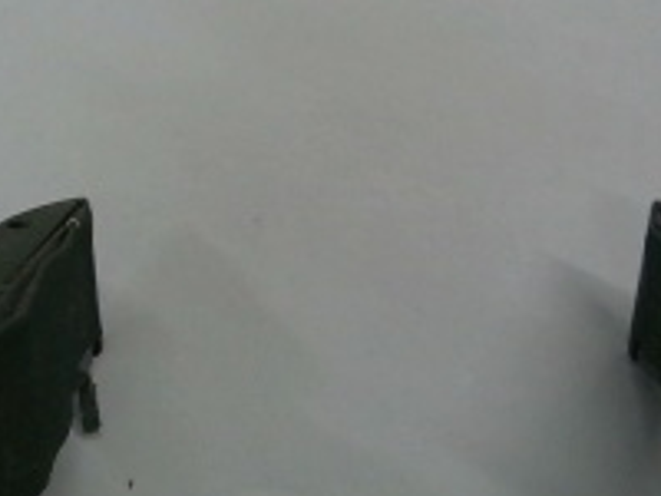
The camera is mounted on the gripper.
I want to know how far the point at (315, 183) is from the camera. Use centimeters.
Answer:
Approximately 11.5 centimeters
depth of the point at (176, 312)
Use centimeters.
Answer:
Approximately 10.5 centimeters
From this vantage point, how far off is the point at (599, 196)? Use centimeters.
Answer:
Approximately 11.8 centimeters
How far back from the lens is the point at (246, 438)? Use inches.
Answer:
Approximately 3.8 inches
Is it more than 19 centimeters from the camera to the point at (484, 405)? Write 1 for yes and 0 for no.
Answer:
0
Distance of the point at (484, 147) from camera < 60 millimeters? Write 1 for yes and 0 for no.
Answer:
0
